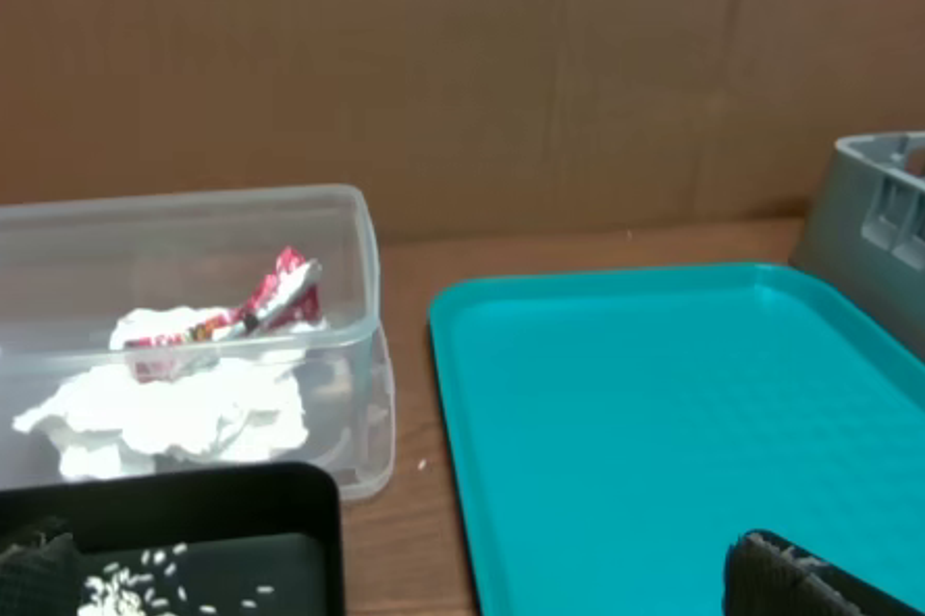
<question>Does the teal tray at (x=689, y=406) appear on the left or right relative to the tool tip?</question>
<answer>right</answer>
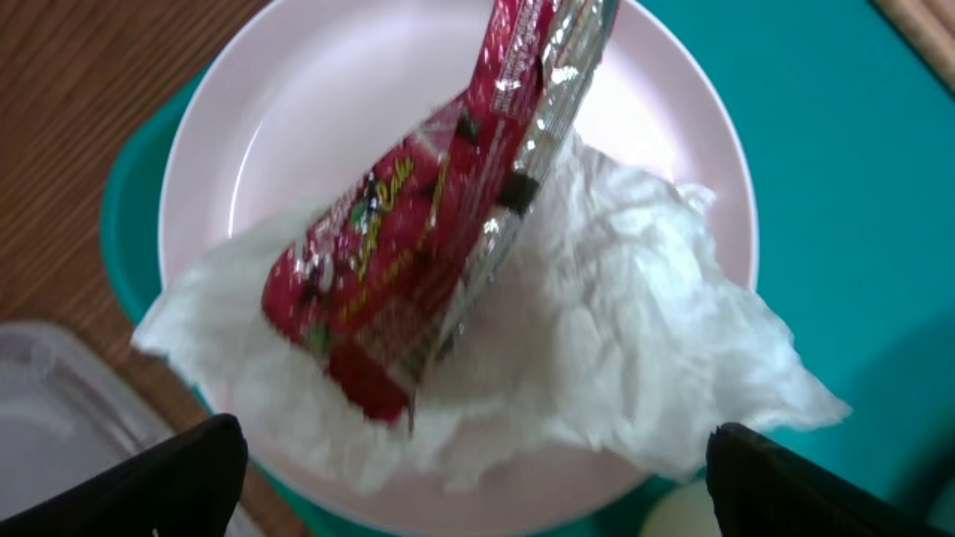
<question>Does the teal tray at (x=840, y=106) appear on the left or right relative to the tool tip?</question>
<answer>right</answer>
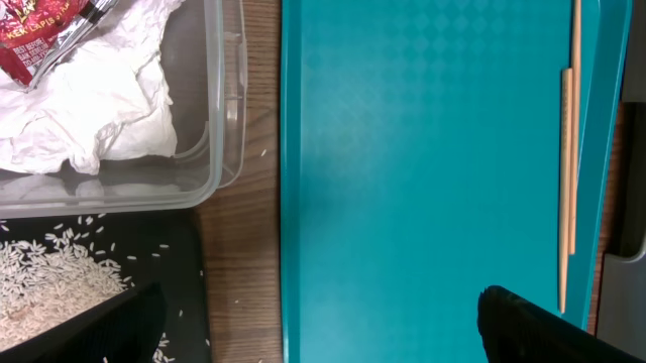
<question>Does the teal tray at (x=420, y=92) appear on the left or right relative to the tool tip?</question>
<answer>right</answer>
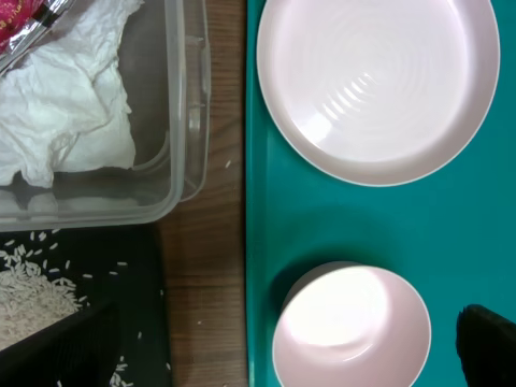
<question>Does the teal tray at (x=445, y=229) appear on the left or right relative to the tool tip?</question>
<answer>right</answer>
